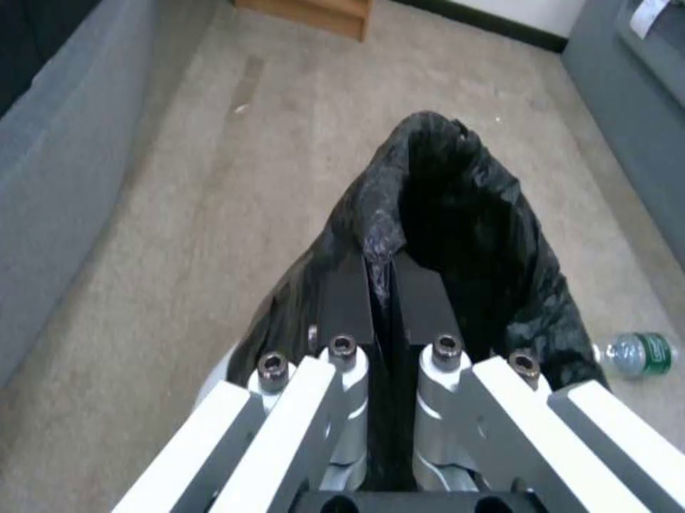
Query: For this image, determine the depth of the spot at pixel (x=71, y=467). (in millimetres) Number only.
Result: 398
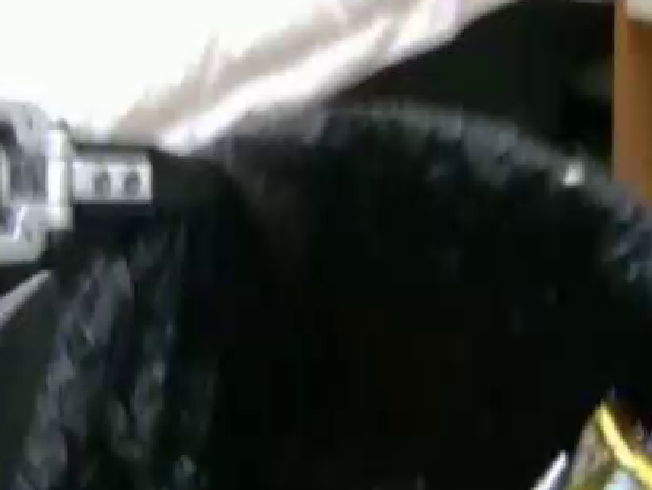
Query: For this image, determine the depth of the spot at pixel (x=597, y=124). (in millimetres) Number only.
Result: 1064
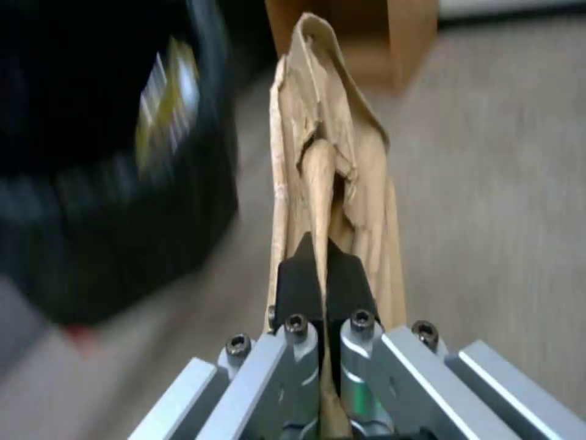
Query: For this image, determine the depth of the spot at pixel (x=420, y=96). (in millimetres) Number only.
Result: 788
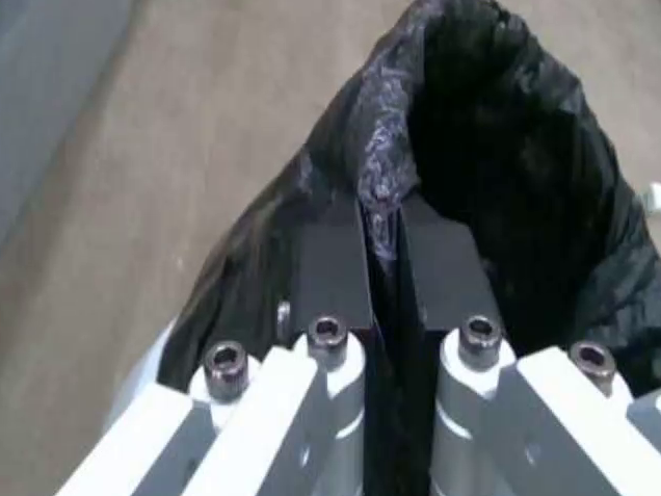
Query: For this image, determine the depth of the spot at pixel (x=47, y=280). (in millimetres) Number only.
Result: 549
